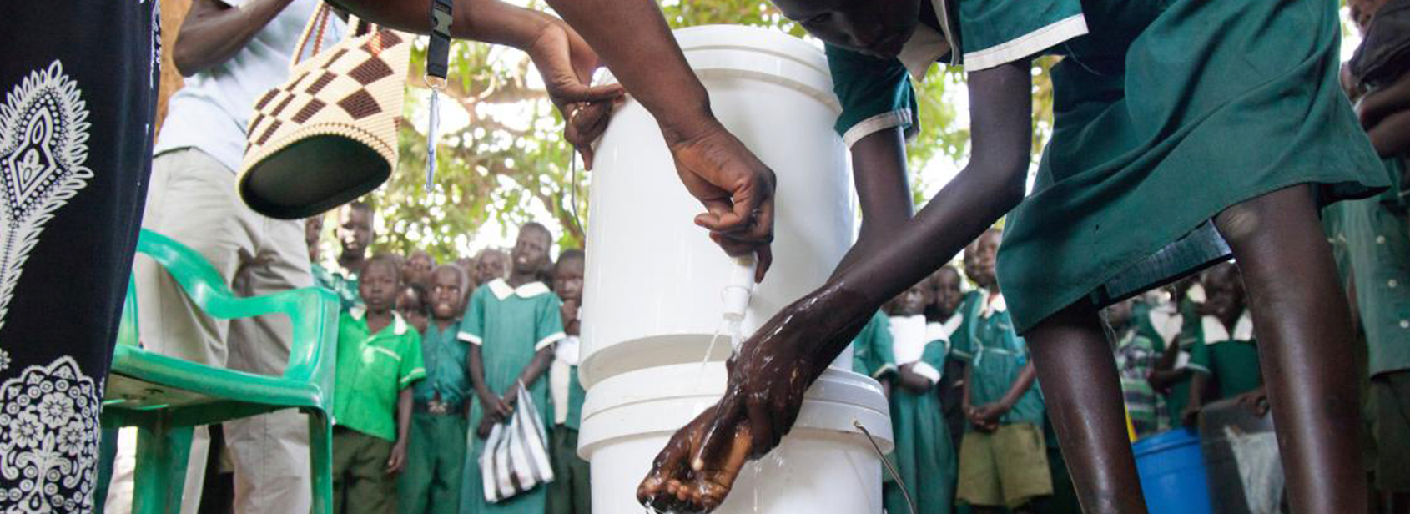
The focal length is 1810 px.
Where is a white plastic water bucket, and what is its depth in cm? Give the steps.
Location: (659, 212)
Edge pixels: (591, 385), (813, 48)
Span in the image = sqrt((813 - 591)^2 + (385 - 48)^2) = 404 px
Real span: about 48.4 cm
Depth = focal length * real span / span in the image = 1810 * 48.4 / 404 = 216.8 cm
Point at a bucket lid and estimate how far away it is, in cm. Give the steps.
Location: (705, 389)
Edge pixels: (584, 403), (886, 403)
Span in the image = 886 - 584 = 302 px
Real span: about 34.4 cm
Depth = focal length * real span / span in the image = 1810 * 34.4 / 302 = 206.2 cm
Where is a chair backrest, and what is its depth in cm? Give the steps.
Location: (229, 305)
Edge pixels: (138, 252), (336, 345)
Span in the image = sqrt((336 - 138)^2 + (345 - 252)^2) = 219 px
Real span: about 32.2 cm
Depth = focal length * real span / span in the image = 1810 * 32.2 / 219 = 266.1 cm
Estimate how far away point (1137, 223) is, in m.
2.022
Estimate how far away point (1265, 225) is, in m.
1.891
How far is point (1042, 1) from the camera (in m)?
1.974
